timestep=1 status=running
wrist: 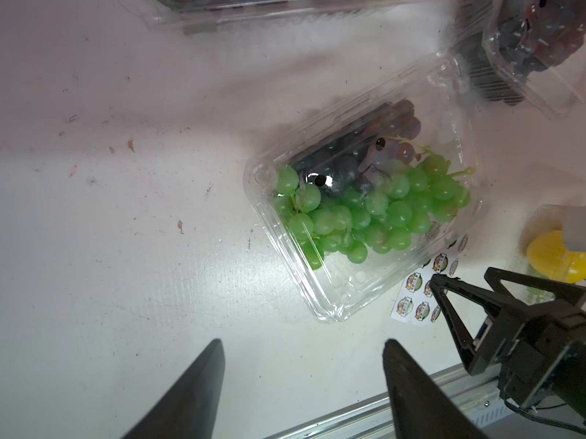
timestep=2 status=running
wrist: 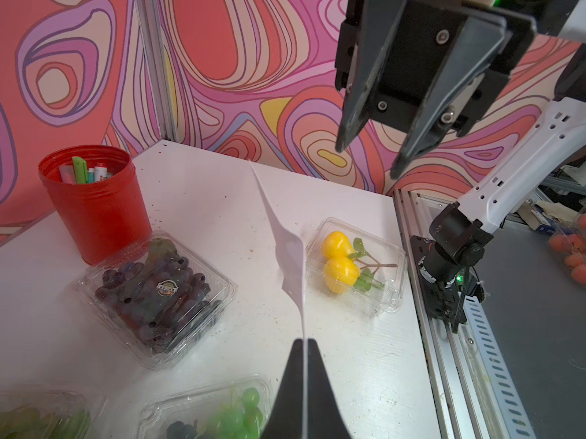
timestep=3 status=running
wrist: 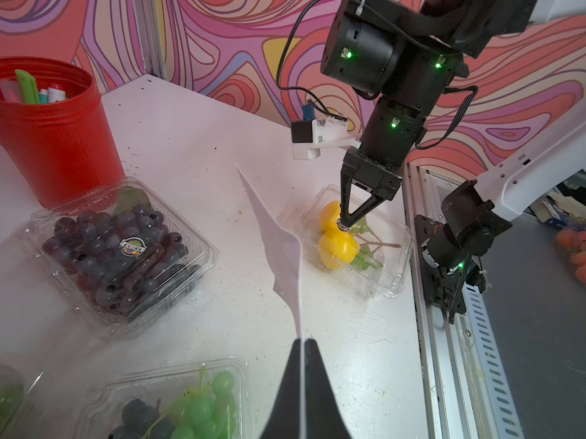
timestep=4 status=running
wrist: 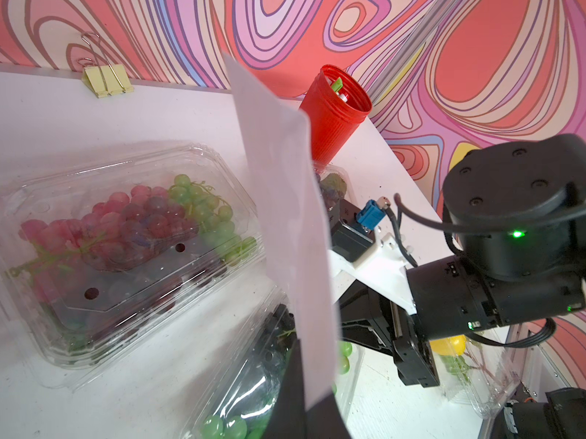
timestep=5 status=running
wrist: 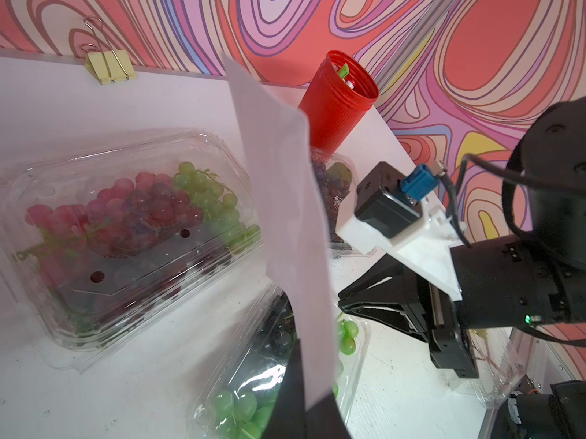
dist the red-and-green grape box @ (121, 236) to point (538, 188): 30 centimeters.
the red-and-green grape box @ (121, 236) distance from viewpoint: 23 centimeters.
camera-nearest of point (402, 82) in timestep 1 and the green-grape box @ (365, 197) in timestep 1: The green-grape box @ (365, 197) in timestep 1.
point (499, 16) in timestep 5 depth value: 55 centimeters.
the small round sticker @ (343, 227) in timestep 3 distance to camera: 37 centimeters.
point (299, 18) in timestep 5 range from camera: 49 centimeters.
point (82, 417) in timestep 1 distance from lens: 22 centimeters.
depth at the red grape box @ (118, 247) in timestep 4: 23 centimeters.
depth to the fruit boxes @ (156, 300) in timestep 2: 32 centimeters.
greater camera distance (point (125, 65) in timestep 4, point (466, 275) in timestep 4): Point (125, 65) in timestep 4.
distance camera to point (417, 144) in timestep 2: 12 centimeters.
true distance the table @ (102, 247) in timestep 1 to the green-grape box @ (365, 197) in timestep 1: 20 centimeters.
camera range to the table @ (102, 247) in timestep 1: 19 centimeters.
